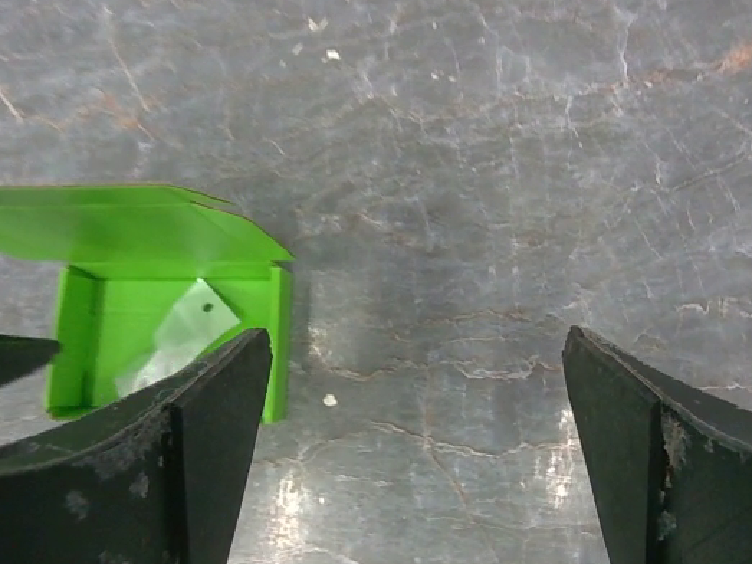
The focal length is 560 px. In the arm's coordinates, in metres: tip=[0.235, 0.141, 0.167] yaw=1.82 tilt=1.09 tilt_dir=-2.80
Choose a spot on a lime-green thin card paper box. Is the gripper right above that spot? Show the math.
Lime-green thin card paper box: pixel (133, 246)
Where the gripper would land: (462, 365)
Offset right in the image ~ -0.157 m
Offset up in the image ~ 0.057 m
Image right, in the arm's axes = (cos(yaw), sin(yaw)) = (cos(1.82), sin(1.82)) = (-0.247, 0.969)
Image up, in the arm's axes = (-sin(yaw), cos(yaw)) = (-0.969, -0.247)
Move = offset right * image right + offset up * image up = -0.157 * (-0.247, 0.969) + 0.057 * (-0.969, -0.247) = (-0.016, -0.166) m
New position = tip + move = (0.235, 0.141) + (-0.016, -0.166) = (0.219, -0.025) m
Length of the move = sqrt((-0.016)**2 + (-0.166)**2) = 0.167 m
Lined up (within 0.02 m)? 0.167 >= 0.02, so no
